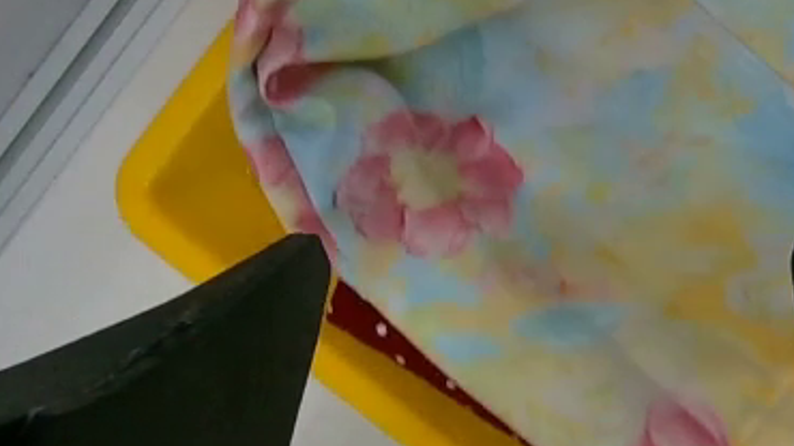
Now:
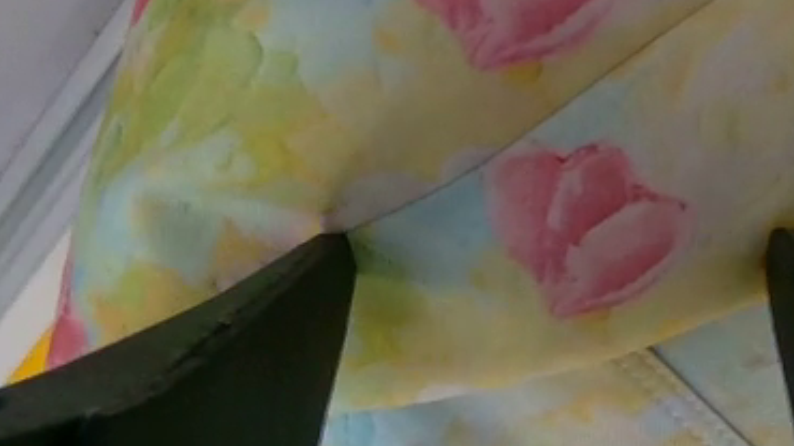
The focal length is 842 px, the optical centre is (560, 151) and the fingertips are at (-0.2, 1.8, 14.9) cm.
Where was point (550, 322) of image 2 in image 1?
out of view
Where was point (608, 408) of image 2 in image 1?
[645, 29]
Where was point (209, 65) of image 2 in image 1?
out of view
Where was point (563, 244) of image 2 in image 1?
out of view
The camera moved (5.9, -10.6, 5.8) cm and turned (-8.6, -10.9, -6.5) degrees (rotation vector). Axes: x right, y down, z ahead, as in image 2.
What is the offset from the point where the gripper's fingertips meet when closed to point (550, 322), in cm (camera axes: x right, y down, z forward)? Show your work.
In image 1: out of view, so can't triangulate
Depth by eye ≈ 13.3 cm
Right of the camera = (x - centre x) * depth / focal length = (550 - 560) * 13.3 / 842 = -0.2 cm
Down from the camera = (y - centre y) * depth / focal length = (322 - 151) * 13.3 / 842 = 2.7 cm
From the fingertips = (right, down, depth) - fingertips = (-0.2, 2.7, 13.3) - (-0.2, 1.8, 14.9) = (0.0, 0.9, -1.6) cm
Between the fingers? yes
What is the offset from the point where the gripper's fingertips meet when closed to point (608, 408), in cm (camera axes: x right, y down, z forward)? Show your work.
In image 1: (645, 29)
Lens distortion: small
Without the rotation = (645, 29) rotated by (8.6, 10.9, 6.5) degrees = (840, -91)
Parallax in y = -91 - 408 = -499 px
Pixels from centre = -91 - 151 = -242 px
Depth = (focal length * move down - pixels from centre * move ahead) / parallax = (842 * (-10.6) - (-242) * 5.8) / (-499) = (-8925.2 - (-1403.6)) / (-499) = -7521.6 / (-499) = 15.1 cm
Right of the camera = (x - centre x) * depth / focal length = (608 - 560) * 15.1 / 842 = 0.9 cm
Down from the camera = (y - centre y) * depth / focal length = (408 - 151) * 15.1 / 842 = 4.6 cm
From the fingertips = (right, down, depth) - fingertips = (0.9, 4.6, 15.1) - (-0.2, 1.8, 14.9) = (1.1, 2.8, 0.2) cm
Between the fingers? no
